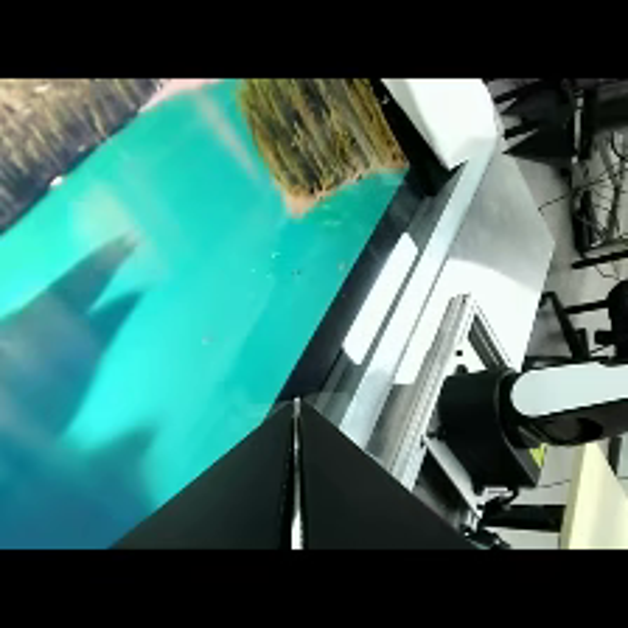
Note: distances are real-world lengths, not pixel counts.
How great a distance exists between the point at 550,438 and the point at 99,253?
492 mm

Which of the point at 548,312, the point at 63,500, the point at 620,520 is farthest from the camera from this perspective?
the point at 548,312

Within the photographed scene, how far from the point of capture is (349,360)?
2.361ft

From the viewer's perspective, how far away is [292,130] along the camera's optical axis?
2.319 ft

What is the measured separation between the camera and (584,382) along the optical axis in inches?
26.47

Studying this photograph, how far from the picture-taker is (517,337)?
102.1 centimetres

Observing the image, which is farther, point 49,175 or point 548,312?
point 548,312

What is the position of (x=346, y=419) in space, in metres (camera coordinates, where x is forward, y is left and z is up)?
(0.669, -0.053, -0.094)

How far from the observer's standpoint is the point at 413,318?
799mm

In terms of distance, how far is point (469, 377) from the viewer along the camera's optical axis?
2.539ft

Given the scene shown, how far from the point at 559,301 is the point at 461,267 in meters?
2.239

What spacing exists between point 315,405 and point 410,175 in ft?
1.197

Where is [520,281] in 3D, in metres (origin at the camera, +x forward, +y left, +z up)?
(1.059, -0.357, 0.068)

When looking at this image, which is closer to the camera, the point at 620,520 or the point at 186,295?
the point at 186,295

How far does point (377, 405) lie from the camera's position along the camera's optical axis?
2.331 ft

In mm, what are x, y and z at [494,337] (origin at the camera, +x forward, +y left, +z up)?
(926, -277, -18)

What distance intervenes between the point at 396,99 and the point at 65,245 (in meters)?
0.494

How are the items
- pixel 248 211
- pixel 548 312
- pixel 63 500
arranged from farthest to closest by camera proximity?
pixel 548 312 > pixel 248 211 > pixel 63 500

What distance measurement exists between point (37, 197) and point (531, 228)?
870mm

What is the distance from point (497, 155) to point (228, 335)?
672 millimetres

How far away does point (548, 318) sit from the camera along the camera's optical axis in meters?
2.932

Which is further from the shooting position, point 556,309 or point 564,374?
point 556,309

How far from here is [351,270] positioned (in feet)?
2.464
